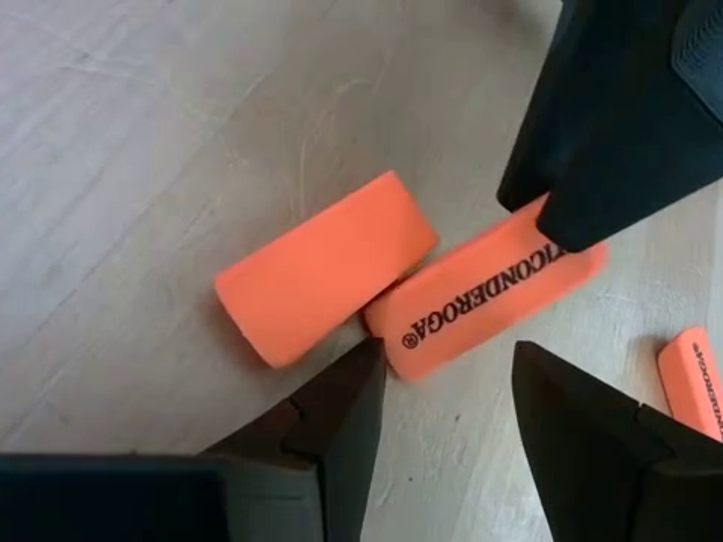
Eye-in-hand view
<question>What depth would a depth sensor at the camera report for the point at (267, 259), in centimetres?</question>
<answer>approximately 9.0 cm</answer>
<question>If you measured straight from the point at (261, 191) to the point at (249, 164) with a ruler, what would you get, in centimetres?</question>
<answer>approximately 0.6 cm</answer>
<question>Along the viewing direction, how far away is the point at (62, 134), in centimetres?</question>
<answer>approximately 8.9 cm</answer>
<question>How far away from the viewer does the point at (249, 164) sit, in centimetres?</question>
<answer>approximately 10.5 cm</answer>
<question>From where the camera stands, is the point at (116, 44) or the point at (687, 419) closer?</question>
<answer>the point at (116, 44)</answer>
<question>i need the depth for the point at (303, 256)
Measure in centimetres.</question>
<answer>approximately 9.3 cm</answer>
